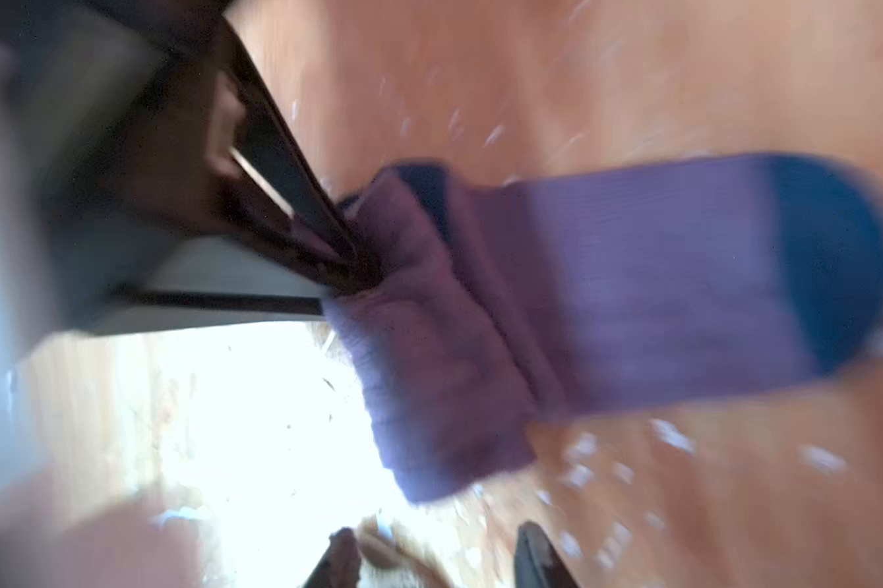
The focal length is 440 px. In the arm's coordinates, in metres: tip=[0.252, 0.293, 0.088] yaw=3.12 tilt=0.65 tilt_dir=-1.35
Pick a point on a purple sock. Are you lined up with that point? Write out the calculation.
Purple sock: at (661, 283)
Going straight down, the gripper lands at: (458, 499)
Gap right in the picture ≈ 0.070 m
Gap up in the picture ≈ 0.064 m
Picture right, in the arm's axes = (cos(yaw), sin(yaw)) = (cos(3.12), sin(3.12)) = (-1.000, 0.022)
Picture up, in the arm's axes = (-sin(yaw), cos(yaw)) = (-0.022, -1.000)
Move = gap right * picture right + gap up * picture up = 0.070 * (-1.000, 0.022) + 0.064 * (-0.022, -1.000) = (-0.071, -0.062) m
New position = tip + move = (0.252, 0.293) + (-0.071, -0.062) = (0.181, 0.231) m
Length of the move = sqrt((-0.071)^2 + (-0.062)^2) = 0.094 m
Lined up (within 0.02 m)? 0.094 >= 0.02, so no
